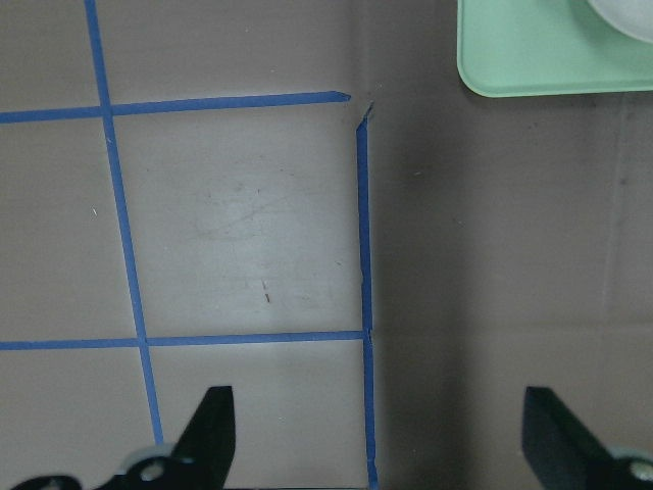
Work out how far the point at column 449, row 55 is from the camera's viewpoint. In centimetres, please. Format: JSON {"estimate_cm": 42}
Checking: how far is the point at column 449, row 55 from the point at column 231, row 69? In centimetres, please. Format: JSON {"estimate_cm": 20}
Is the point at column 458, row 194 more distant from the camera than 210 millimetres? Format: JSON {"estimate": true}
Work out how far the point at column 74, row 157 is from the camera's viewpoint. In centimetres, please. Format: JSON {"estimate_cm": 46}
